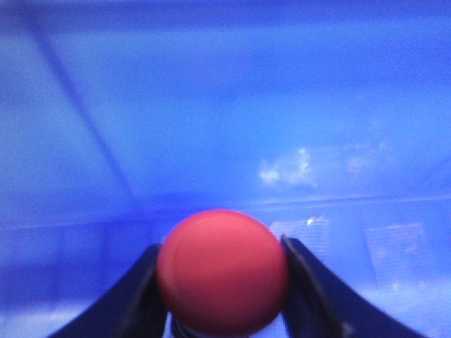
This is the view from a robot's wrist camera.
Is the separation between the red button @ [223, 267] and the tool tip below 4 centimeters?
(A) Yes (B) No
(A)
